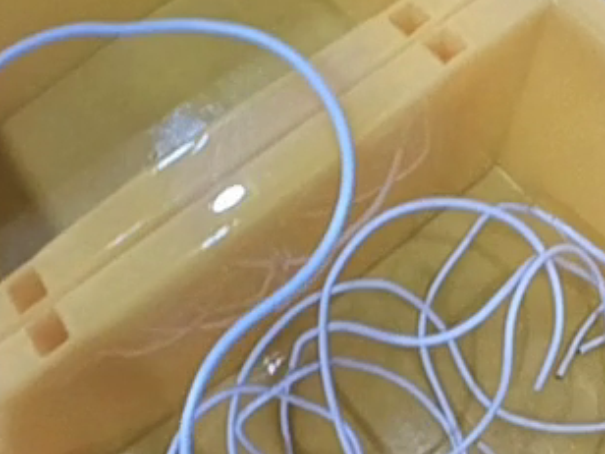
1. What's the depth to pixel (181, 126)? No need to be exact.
21 centimeters.
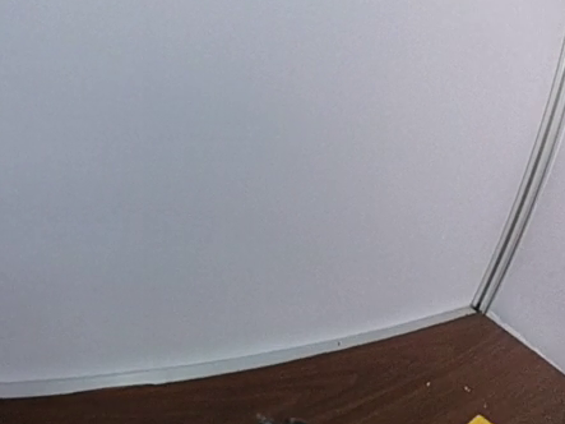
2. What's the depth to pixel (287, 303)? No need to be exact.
49 centimeters.
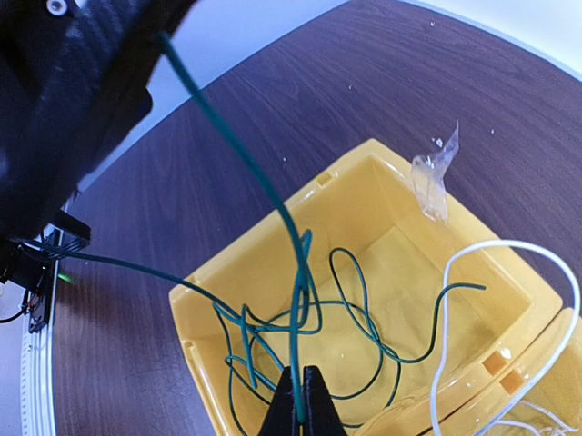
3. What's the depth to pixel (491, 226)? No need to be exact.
18 centimeters.
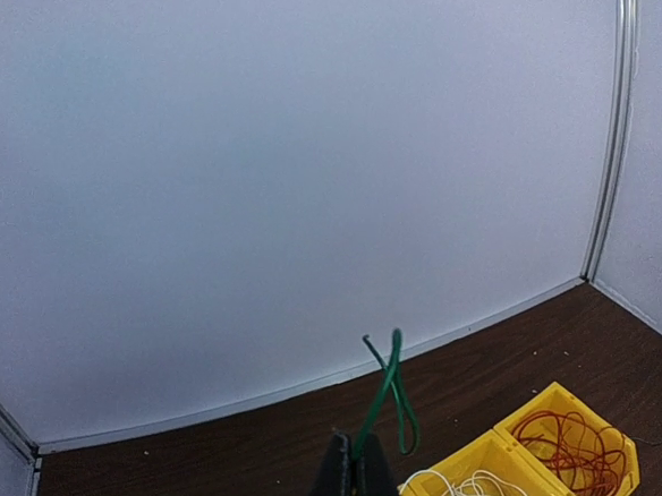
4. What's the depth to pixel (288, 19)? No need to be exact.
36 centimeters.
